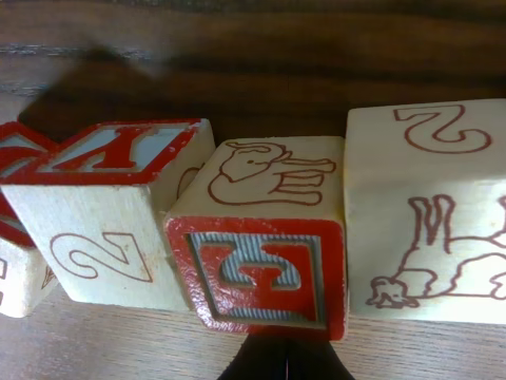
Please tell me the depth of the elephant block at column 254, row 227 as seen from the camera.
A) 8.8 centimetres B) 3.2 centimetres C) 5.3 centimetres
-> C)
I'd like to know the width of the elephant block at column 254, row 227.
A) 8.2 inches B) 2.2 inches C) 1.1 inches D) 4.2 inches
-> C)
